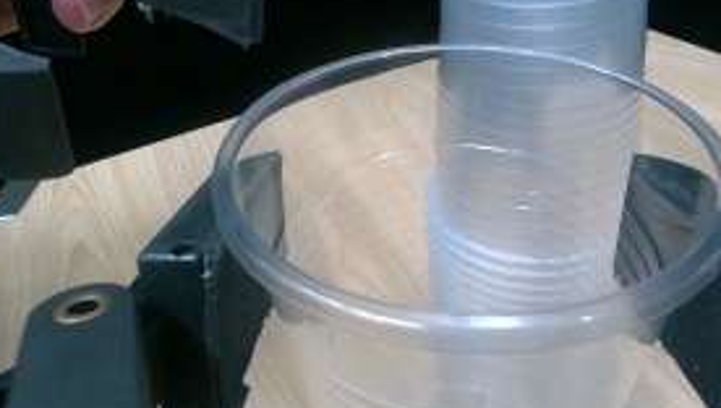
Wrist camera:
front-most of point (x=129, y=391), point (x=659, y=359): Point (x=129, y=391)
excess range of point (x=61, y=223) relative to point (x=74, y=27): 0.200 metres
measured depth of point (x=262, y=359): 0.256 metres
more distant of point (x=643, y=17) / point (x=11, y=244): Point (x=11, y=244)
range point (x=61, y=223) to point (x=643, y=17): 0.345 metres
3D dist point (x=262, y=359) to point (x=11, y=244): 0.194 metres
